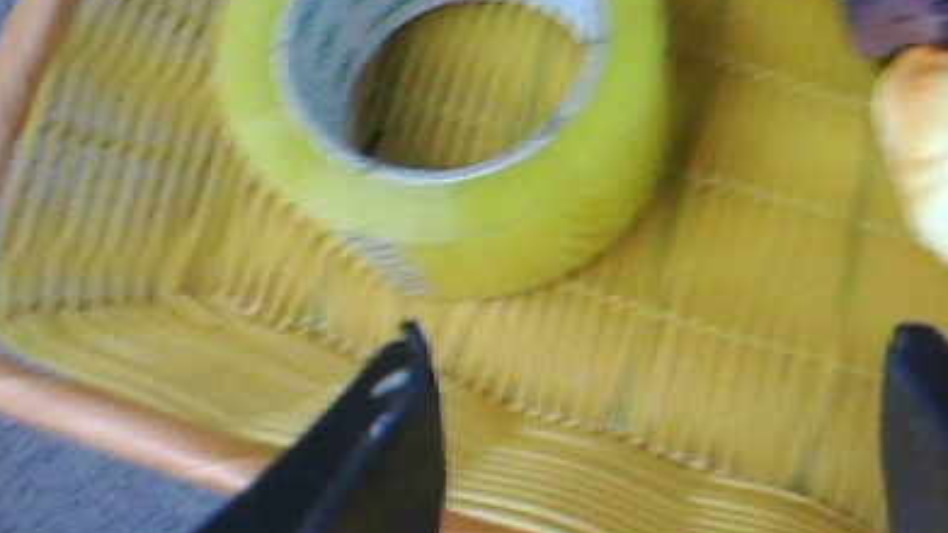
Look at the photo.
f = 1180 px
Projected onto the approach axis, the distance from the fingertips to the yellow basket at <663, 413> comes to 152mm.
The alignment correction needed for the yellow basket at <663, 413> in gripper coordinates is 6mm to the right and 108mm down.
